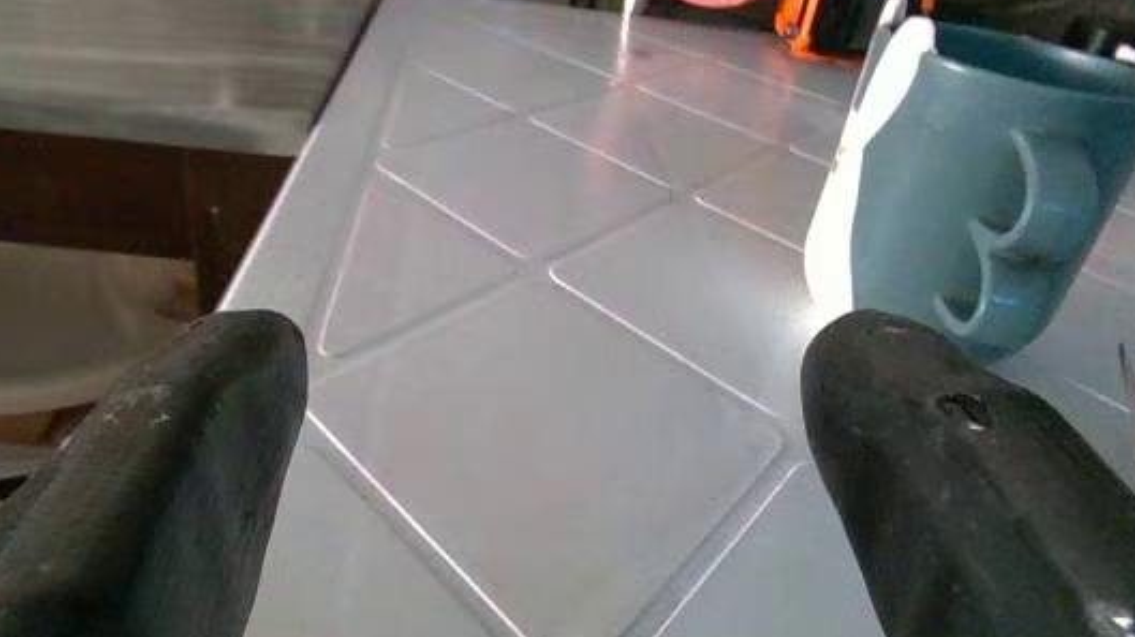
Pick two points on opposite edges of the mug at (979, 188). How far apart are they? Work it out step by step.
True size: about 7.4 cm
Edge pixels: (839, 142), (1102, 229)
Size in the image = sqrt((1102 - 839)^2 + (229 - 142)^2) = 277 px
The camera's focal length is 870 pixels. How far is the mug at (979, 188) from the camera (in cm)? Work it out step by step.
Depth = focal length * true size / size in the image = 870 * 7.4 / 277 = 23.2 cm
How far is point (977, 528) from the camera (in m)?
0.07
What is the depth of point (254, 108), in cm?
39.8
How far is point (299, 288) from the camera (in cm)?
26.6
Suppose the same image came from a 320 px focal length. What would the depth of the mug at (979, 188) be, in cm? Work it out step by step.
Depth = focal length * true size / size in the image = 320 * 7.4 / 277 = 8.5 cm
